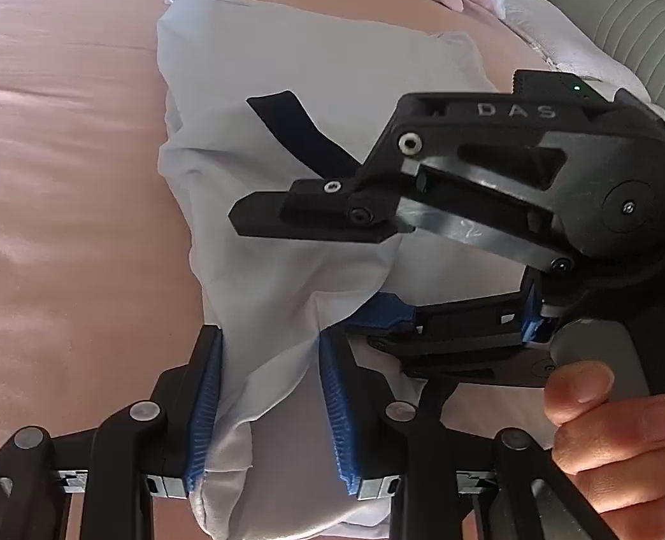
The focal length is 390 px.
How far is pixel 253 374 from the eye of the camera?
0.390 ft

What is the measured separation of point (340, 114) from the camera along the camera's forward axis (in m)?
0.249

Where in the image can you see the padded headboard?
(658, 8)

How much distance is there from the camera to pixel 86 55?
0.231 meters

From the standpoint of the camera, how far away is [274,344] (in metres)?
0.126

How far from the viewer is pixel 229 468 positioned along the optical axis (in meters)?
0.113

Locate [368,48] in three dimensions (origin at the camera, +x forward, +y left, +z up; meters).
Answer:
(0.332, -0.041, 0.209)

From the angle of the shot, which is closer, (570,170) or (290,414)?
(570,170)

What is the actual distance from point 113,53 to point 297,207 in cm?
25.6

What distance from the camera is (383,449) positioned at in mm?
77

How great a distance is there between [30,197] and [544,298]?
0.227m

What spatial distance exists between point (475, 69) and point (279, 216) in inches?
14.78

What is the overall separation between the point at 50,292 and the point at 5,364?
0.128 ft

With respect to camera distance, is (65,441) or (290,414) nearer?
(65,441)

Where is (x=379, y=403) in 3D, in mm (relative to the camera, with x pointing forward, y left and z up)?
(90, -12, -32)

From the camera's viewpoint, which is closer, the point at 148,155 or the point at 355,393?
the point at 355,393

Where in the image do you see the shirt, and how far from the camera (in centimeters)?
[276, 156], 16.4 centimeters

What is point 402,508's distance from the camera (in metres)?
0.060

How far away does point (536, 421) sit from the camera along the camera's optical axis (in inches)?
7.09
